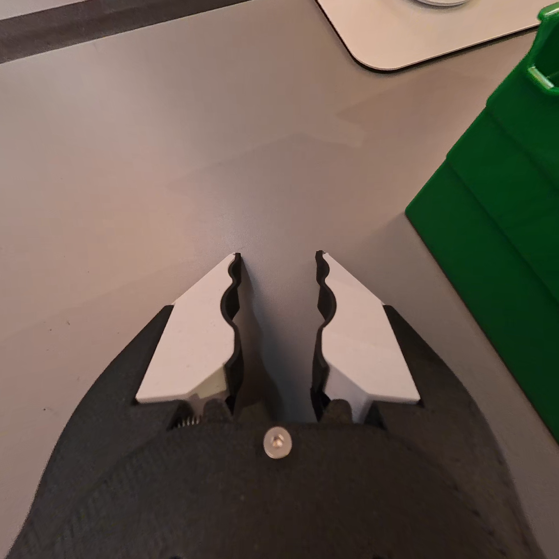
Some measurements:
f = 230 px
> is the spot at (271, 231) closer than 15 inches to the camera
Yes
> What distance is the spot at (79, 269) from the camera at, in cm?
Its depth is about 14.7 centimetres.
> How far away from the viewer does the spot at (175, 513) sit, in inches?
1.6 inches, roughly.
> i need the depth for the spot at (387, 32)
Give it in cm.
I'd estimate 20.2 centimetres.
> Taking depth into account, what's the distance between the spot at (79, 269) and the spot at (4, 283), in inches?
They're about 1.7 inches apart.
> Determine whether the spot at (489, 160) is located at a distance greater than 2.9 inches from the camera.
Yes
